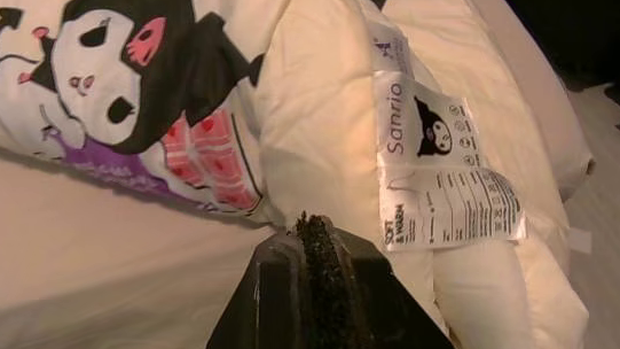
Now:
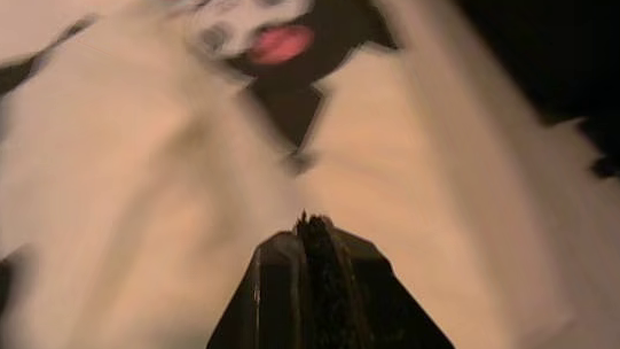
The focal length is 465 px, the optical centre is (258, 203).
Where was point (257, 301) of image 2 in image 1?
on the gripper
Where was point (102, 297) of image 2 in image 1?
[276, 16]
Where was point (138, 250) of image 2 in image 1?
out of view
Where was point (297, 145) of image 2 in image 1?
hidden
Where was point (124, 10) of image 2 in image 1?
out of view
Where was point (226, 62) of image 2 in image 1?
out of view
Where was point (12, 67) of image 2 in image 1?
out of view
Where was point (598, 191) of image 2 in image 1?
out of view
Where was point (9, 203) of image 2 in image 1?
out of view
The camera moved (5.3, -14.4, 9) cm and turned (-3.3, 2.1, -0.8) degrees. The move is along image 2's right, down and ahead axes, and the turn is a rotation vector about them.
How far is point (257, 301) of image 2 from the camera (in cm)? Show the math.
In image 1: it moves with the camera, so can't triangulate
Depth ≈ 7.2 cm
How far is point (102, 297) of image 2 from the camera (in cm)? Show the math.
In image 1: (276, 16)
Lens distortion: small
Without the rotation = (276, 16) rotated by (3.3, -2.1, 0.8) degrees = (262, -16)
Disparity in y = -16 - 297 = -313 px
Pixels from centre = -16 - 203 = -219 px
Depth = (focal length * move down - pixels from centre * move ahead) / disparity = (465 * (-14.4) - (-219) * 9) / (-313) = (-6696 - (-1971)) / (-313) = -4725 / (-313) = 15.1 cm
